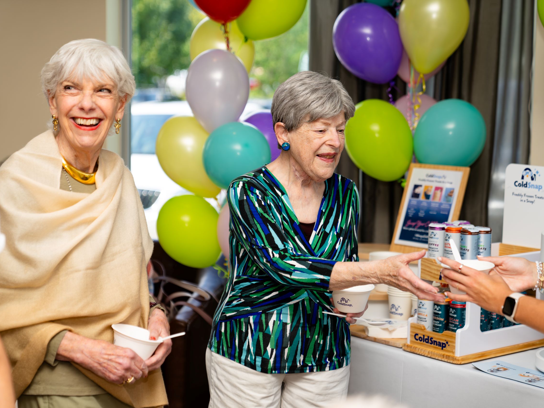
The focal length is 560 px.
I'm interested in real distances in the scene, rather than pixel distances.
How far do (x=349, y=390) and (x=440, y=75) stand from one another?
5.92 feet

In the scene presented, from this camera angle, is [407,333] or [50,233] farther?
[407,333]

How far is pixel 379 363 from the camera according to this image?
206cm

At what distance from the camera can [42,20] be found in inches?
152

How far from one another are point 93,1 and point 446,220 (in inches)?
110

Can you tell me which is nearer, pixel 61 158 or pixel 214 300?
pixel 61 158

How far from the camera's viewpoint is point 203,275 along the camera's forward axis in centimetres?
352

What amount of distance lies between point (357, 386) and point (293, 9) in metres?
1.84

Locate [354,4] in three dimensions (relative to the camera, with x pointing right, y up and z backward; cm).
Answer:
(43, 105, -292)

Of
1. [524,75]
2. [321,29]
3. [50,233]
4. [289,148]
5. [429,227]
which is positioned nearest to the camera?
[50,233]

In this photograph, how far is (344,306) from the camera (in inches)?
62.0

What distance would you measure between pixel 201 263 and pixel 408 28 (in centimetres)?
157

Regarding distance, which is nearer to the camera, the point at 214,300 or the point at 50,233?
the point at 50,233

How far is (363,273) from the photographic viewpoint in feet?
4.65

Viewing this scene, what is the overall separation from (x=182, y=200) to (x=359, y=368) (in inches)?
51.1

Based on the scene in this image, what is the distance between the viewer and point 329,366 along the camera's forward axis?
163cm

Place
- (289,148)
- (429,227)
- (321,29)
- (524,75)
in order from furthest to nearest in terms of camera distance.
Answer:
(321,29) > (524,75) > (429,227) > (289,148)

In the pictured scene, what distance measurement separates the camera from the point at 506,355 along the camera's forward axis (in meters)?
2.00

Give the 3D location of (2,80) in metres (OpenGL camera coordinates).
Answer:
(-1.91, 0.88, -3.92)

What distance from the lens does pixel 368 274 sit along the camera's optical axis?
1417 mm

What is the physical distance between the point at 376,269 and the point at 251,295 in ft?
1.27

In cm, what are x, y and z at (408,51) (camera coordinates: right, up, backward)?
(67, 75, -273)

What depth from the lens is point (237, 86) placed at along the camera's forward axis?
2725mm
